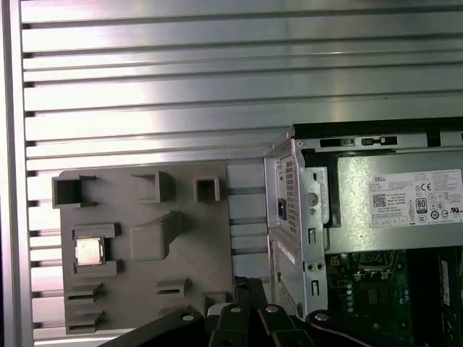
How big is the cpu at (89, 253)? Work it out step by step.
Real span ≈ 3.3 cm
Edges: (88, 238), (90, 265)
Span in pixels = √((90 − 88)² + (265 − 238)²) = 27 px
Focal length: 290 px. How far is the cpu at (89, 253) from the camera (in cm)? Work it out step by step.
Distance = focal length × real span / span in pixels = 290 × 3.3 / 27 = 35.4 cm
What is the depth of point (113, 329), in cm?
36.8
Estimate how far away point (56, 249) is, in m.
0.375
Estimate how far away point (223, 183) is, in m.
0.379
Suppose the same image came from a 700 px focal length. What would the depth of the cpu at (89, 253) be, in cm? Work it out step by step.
Distance = focal length × real span / span in pixels = 700 × 3.3 / 27 = 85.6 cm
